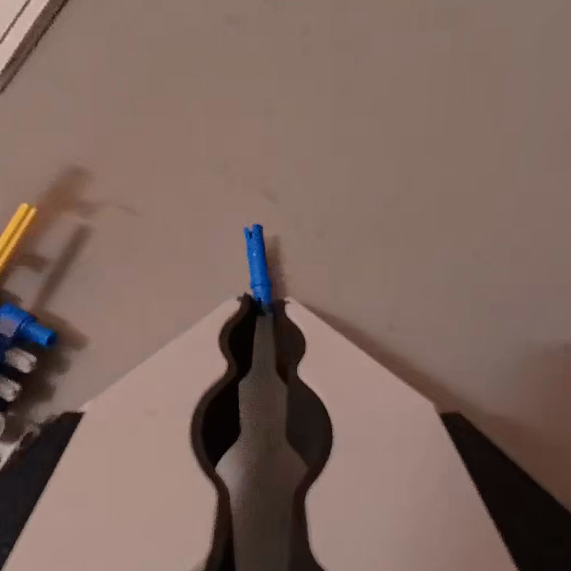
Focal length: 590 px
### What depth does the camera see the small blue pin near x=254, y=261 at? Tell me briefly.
It's about 155 mm away.

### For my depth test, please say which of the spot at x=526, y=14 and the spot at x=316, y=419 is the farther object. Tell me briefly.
The spot at x=526, y=14 is further.

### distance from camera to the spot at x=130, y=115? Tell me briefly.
Depth: 184 mm.

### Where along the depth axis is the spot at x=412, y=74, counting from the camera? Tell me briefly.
I'd say 178 mm.

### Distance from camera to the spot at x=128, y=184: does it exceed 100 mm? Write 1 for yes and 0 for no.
1

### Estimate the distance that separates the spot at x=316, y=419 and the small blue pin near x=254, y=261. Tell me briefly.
It's about 65 mm.

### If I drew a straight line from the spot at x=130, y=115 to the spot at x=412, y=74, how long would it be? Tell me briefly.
Roughly 83 mm in a straight line.

